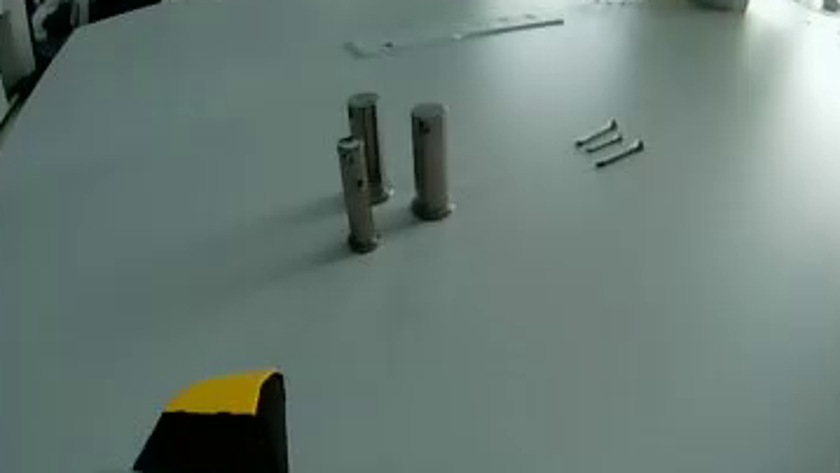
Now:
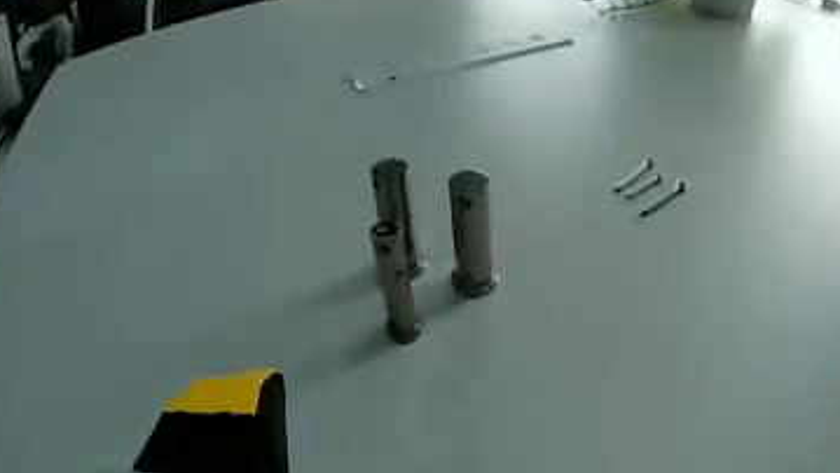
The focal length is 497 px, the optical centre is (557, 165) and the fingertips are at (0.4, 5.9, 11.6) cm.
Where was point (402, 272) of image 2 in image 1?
[363, 183]
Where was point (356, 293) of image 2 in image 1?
[324, 214]
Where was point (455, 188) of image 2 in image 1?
[415, 116]
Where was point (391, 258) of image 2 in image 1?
[353, 168]
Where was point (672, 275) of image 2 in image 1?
[619, 217]
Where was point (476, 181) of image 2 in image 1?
[434, 111]
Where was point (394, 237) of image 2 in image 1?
[356, 146]
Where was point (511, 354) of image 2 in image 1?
[457, 269]
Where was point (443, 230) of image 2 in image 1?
[407, 159]
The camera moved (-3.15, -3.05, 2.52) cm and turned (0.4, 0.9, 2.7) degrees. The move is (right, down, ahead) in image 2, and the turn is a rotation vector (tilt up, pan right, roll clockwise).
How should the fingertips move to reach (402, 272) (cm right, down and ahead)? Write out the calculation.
Match in image 1: (363, 183)
Lens distortion: small
Without the rotation = (363, 183) rotated by (-0.4, -0.9, -2.7) degrees = (355, 196)
Disparity in y = 196 - 272 = -76 px
Pixels from centre = 196 - 165 = 31 px
Depth = (focal length · move down - pixels from centre · move ahead) / disparity = (497 · (-3.05) - 31 · 2.52) / (-76) = (-1515.85 - 78.12) / (-76) = -1593.97 / (-76) = 21.0 cm
Right of the camera ≈ -6.9 cm
Down from the camera ≈ 4.8 cm
From the fingertips = (right, down, depth) - fingertips = (-6.9, 4.8, 21.0) - (0.4, 5.9, 11.6) = (-7.3, -1.1, 9.4) cm
Between the fingers? no
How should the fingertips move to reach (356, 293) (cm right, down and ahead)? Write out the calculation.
Match in image 1: (324, 214)
Lens distortion: too large to triangulate
Estimated depth ≈ 24.2 cm
Right of the camera ≈ -10.6 cm
Down from the camera ≈ 6.8 cm
From the fingertips = (right, down, depth) - fingertips = (-10.6, 6.8, 24.2) - (0.4, 5.9, 11.6) = (-11.0, 0.9, 12.6) cm
Between the fingers? no
